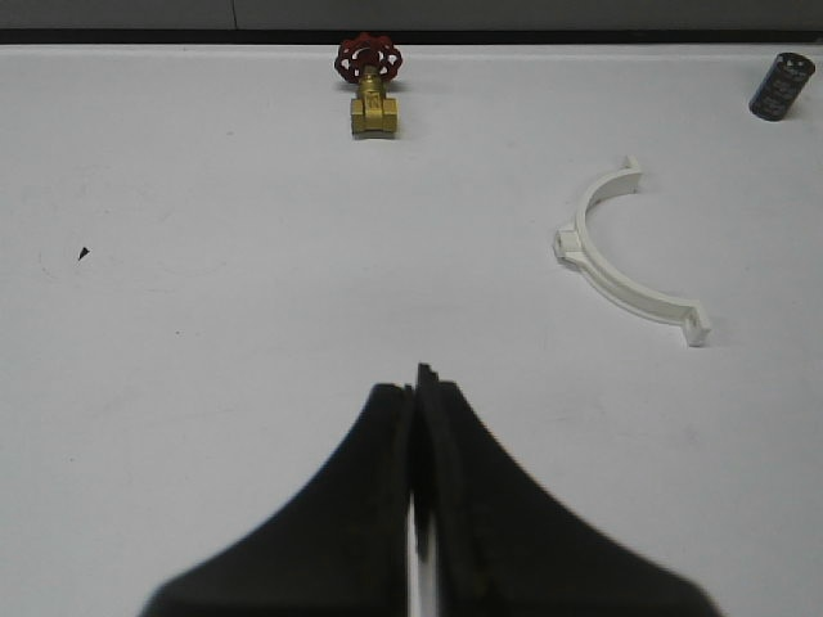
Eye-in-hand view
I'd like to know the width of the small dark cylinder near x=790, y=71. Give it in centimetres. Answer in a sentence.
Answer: The small dark cylinder near x=790, y=71 has a width of 2.9 cm.
